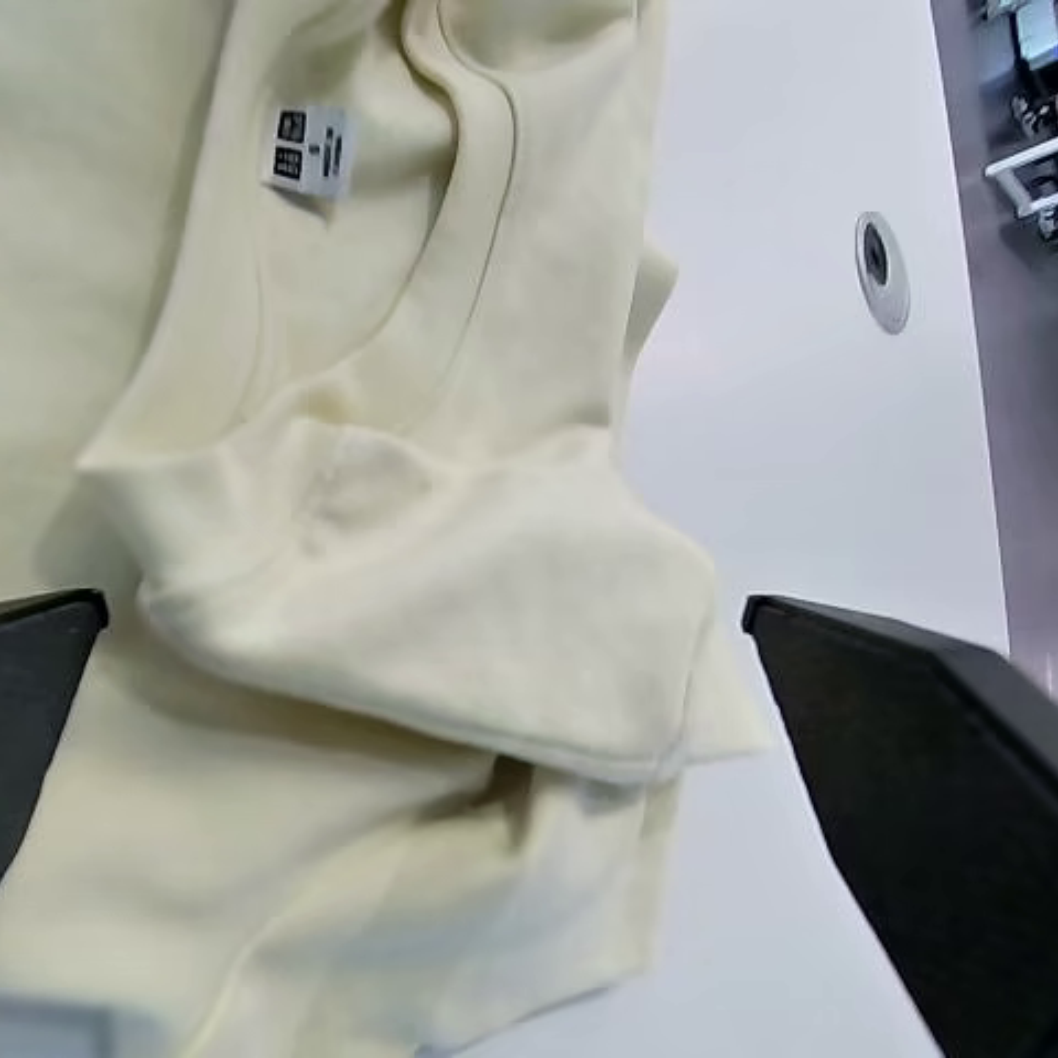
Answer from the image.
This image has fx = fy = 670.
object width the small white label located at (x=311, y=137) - 0.6 inches.
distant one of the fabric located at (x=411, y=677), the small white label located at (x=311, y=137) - The small white label.
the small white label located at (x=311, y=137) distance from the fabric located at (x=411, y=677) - 4.0 inches.
